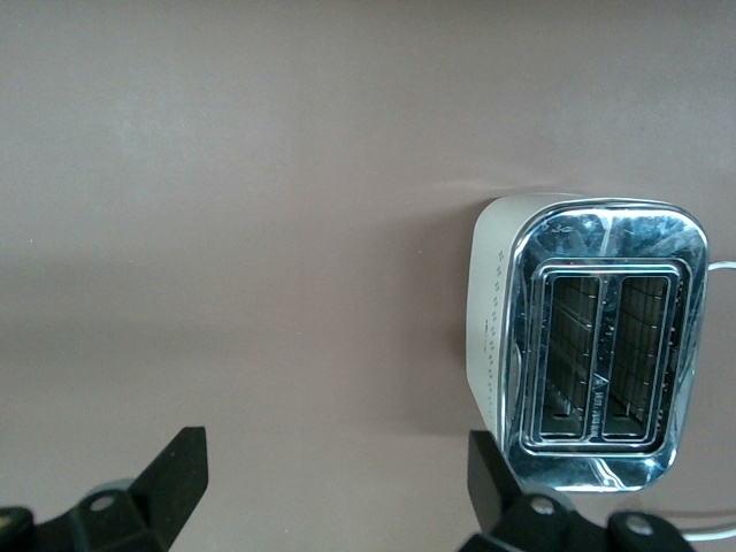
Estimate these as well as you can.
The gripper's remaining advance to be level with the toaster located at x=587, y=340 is 19.2 cm.
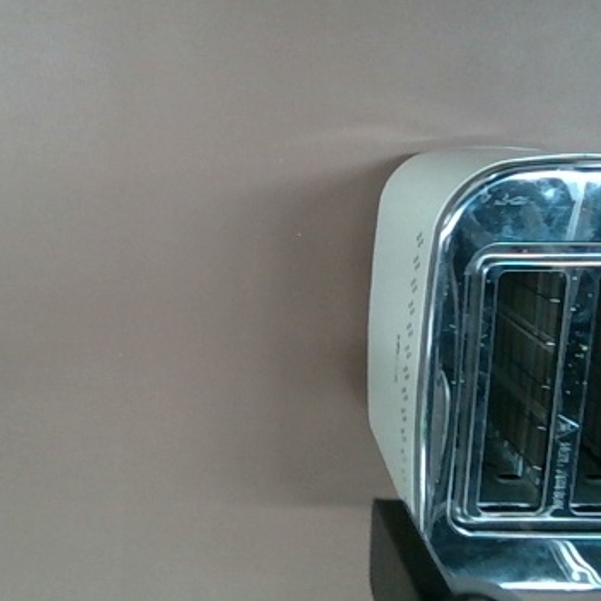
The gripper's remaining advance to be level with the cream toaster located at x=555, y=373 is 18.6 cm.
